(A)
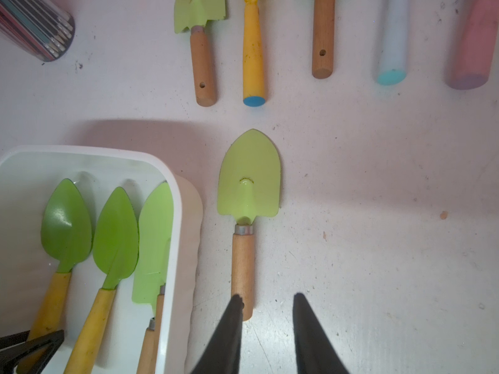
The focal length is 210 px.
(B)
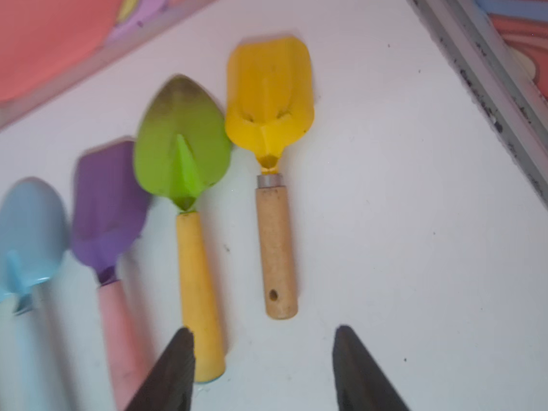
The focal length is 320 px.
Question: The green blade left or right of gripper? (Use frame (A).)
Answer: left

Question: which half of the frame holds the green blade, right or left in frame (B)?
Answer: left

